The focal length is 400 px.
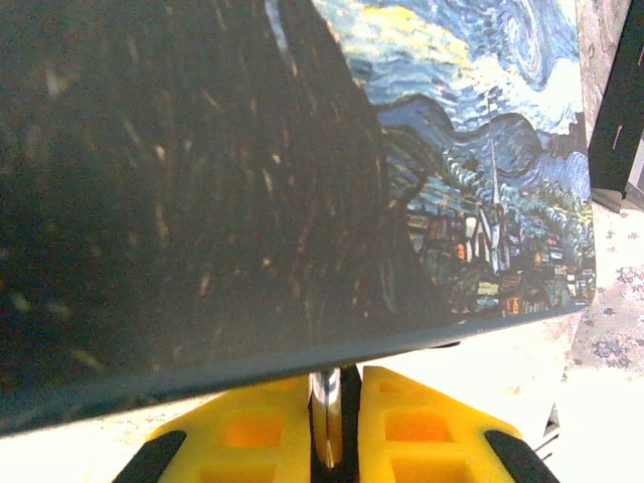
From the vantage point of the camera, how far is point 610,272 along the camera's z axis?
0.585m

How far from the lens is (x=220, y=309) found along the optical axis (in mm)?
45

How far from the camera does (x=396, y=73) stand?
0.065 m

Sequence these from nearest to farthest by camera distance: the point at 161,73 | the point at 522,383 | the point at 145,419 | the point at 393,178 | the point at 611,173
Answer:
1. the point at 161,73
2. the point at 393,178
3. the point at 145,419
4. the point at 611,173
5. the point at 522,383

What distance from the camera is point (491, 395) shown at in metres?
0.383

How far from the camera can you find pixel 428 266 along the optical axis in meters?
0.067

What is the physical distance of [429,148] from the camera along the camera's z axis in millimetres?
69

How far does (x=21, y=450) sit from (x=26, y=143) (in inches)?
5.46

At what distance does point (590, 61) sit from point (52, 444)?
45.5cm

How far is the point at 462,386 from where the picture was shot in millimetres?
334

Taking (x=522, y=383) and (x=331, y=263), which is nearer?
(x=331, y=263)

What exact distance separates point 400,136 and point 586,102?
39.2cm

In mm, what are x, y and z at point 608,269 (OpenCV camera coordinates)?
(422, 41, 586)

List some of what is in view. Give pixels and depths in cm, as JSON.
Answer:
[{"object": "blue painted box", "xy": [453, 152], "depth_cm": 7.4}, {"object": "lock", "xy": [328, 413], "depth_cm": 6.4}]

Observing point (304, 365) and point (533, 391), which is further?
point (533, 391)

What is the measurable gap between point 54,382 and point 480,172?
0.250 feet

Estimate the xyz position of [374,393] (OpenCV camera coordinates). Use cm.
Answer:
(0.9, 2.9, 7.5)

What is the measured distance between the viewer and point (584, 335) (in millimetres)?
598
